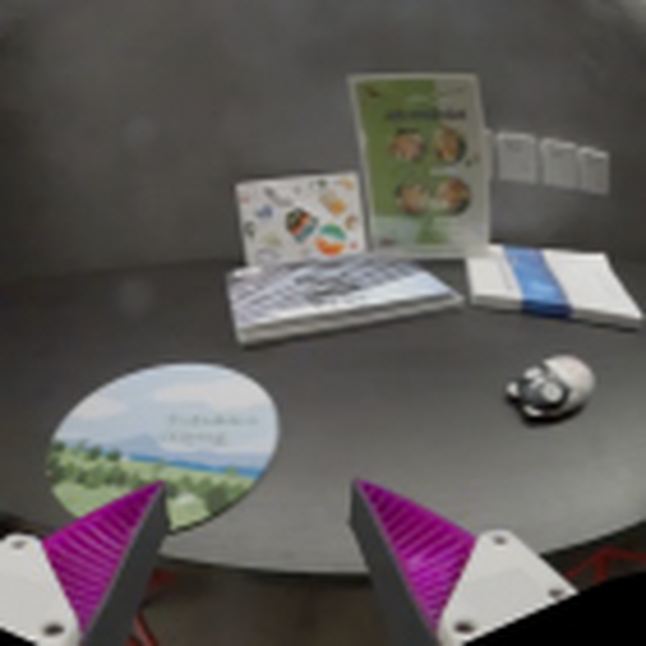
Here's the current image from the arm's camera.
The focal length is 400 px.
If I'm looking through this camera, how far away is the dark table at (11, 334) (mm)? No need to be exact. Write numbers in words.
Five hundred thirty-two millimetres.
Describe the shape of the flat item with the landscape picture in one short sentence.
It is round, looking oval from this angle.
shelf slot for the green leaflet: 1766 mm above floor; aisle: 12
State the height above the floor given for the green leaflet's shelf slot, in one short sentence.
The shelf slot is 1766 mm above the floor.
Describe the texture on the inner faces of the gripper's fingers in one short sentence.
They are lined with parallel ridges.
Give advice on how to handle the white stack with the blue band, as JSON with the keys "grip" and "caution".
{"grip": "Hold it by opposite edges and keep it level", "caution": "Avoid squeezing hard or bending the corners"}
